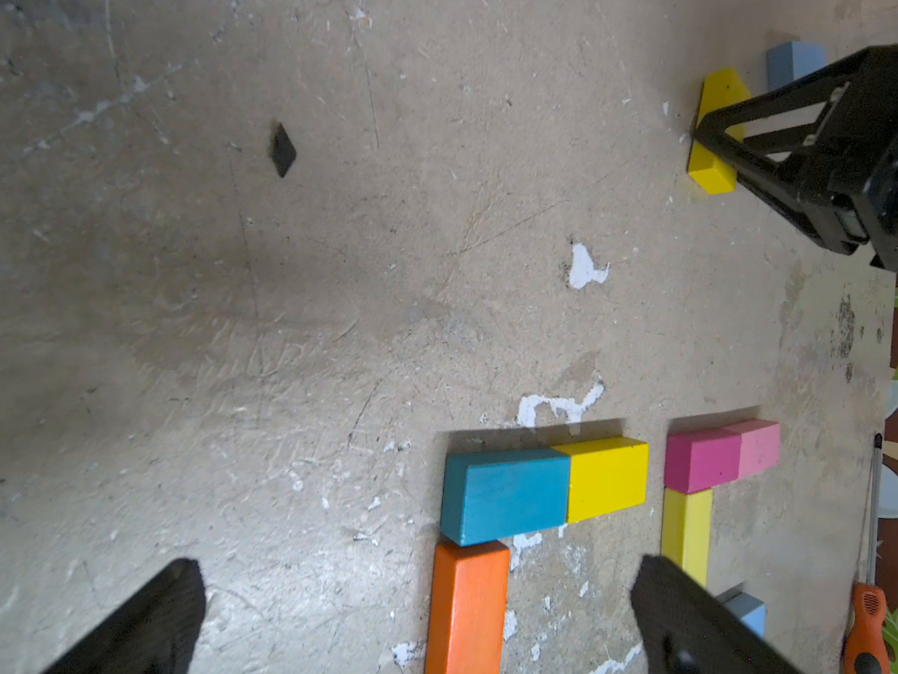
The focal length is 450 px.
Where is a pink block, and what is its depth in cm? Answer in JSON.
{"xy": [700, 463], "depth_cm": 26.6}
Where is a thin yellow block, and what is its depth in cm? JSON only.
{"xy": [687, 508], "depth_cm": 26.2}
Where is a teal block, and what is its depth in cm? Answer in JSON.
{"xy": [504, 489], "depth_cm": 18.3}
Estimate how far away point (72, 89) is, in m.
0.12
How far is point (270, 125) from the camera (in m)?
0.14
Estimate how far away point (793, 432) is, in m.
0.38
